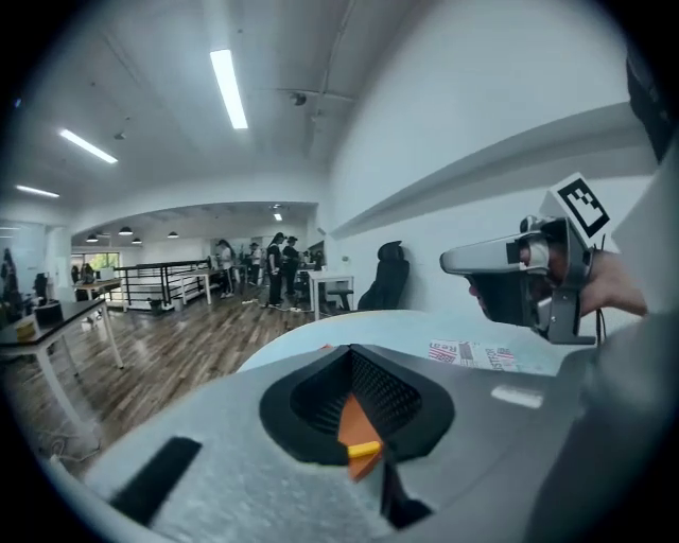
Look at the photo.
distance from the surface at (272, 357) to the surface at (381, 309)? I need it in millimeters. 884 mm
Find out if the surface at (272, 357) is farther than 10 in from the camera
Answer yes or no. Yes
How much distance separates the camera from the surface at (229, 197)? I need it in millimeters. 2716 mm
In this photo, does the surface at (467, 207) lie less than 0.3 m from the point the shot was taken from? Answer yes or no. No
